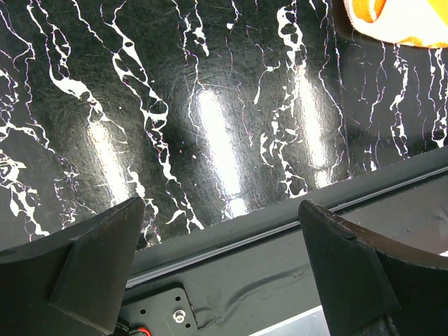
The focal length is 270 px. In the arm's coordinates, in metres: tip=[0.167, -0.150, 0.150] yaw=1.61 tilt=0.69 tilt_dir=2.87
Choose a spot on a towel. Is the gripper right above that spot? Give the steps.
Towel: pixel (411, 22)
Going straight down, the gripper lands at: (190, 160)
Offset right in the image ≈ 0.242 m
Offset up in the image ≈ 0.149 m
Image right, in the arm's axes = (cos(yaw), sin(yaw)) = (cos(1.61), sin(1.61)) = (-0.039, 0.999)
Image up, in the arm's axes = (-sin(yaw), cos(yaw)) = (-0.999, -0.039)
Move = offset right * image right + offset up * image up = 0.242 * (-0.039, 0.999) + 0.149 * (-0.999, -0.039) = (-0.158, 0.236) m
Goal = tip + move = (0.167, -0.150) + (-0.158, 0.236) = (0.009, 0.086) m
Distance to move = sqrt((-0.158)^2 + 0.236^2) = 0.284 m
Lined up (within 0.02 m)? 0.284 >= 0.02, so no
